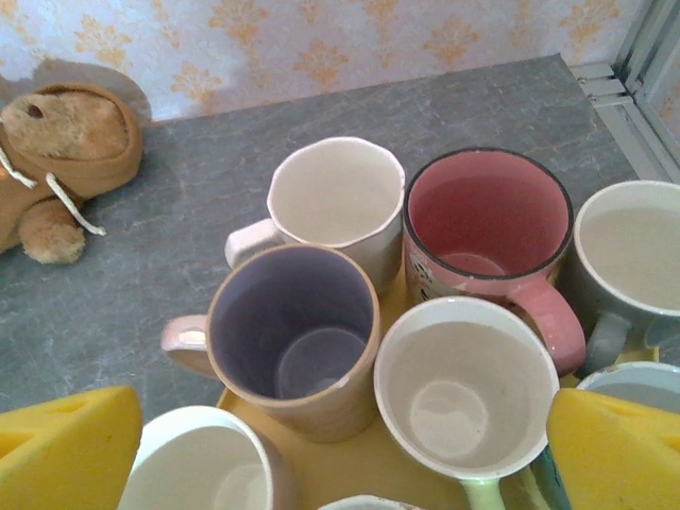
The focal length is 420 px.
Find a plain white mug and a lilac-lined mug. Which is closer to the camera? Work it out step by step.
Plain white mug: pixel (203, 468), depth ≈ 23.7 cm
Lilac-lined mug: pixel (292, 330), depth ≈ 29.5 cm
Comparison: 23.7 < 29.5
Closer: plain white mug
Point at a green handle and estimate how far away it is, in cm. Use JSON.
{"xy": [483, 494], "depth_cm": 17.4}
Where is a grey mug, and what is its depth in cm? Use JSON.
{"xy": [632, 250], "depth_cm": 25.3}
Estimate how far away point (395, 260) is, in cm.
27.3
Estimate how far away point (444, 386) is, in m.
0.276
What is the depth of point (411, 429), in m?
0.267
